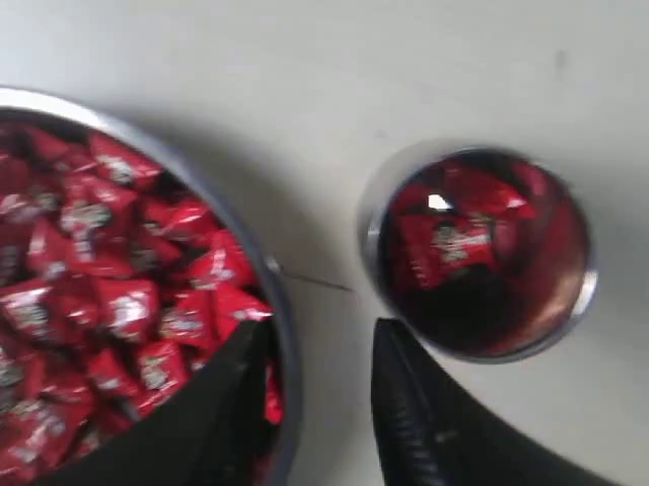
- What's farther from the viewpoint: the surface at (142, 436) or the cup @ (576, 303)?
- The cup @ (576, 303) sits farther back.
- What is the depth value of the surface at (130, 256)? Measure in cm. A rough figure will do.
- Somewhere near 21 centimeters.
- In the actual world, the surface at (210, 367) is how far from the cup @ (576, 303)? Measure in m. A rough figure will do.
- Roughly 0.11 meters.
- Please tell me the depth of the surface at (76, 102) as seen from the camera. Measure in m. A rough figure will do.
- 0.19 meters.
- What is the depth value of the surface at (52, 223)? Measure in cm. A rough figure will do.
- 22 centimeters.
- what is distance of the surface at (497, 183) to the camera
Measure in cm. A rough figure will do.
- Its depth is about 19 centimeters.
